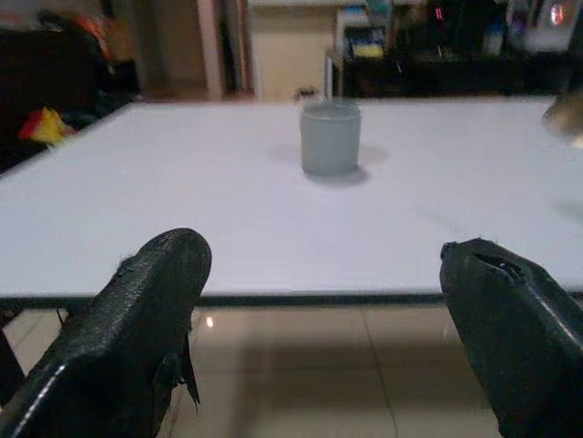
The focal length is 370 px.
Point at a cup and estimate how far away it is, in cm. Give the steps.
Position in the image: (330, 139)
Opposite edges: (301, 137), (360, 137)
Apparent size = 360 - 301 = 59 px
True size: about 7.3 cm
Distance from the camera = focal length * true size / apparent size = 370 * 7.3 / 59 = 45.8 cm
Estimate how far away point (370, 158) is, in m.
0.518
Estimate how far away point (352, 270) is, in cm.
29.4
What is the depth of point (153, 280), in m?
0.071
